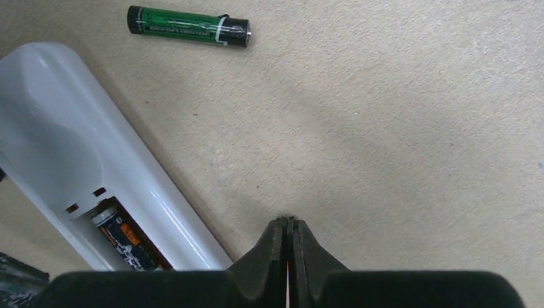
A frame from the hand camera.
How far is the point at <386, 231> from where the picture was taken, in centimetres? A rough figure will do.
15 cm
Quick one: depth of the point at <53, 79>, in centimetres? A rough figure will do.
12 cm
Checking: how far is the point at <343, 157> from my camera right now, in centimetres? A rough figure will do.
14 cm
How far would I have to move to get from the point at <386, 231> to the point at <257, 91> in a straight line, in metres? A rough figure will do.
0.09 m
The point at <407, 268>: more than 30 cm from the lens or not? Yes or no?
No
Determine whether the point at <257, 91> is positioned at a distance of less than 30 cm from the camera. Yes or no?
Yes
